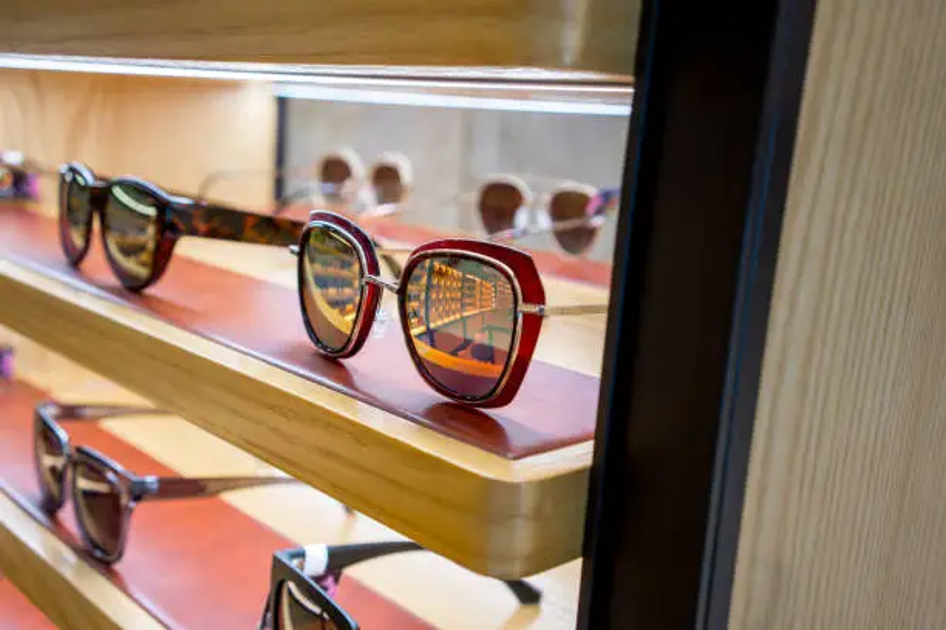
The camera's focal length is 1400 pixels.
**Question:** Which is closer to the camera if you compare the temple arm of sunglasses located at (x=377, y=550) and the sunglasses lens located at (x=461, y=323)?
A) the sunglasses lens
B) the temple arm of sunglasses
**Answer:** A

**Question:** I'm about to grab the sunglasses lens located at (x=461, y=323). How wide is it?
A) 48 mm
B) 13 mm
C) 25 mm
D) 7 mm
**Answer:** A

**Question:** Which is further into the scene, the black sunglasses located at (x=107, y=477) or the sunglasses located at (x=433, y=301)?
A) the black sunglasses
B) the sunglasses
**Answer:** A

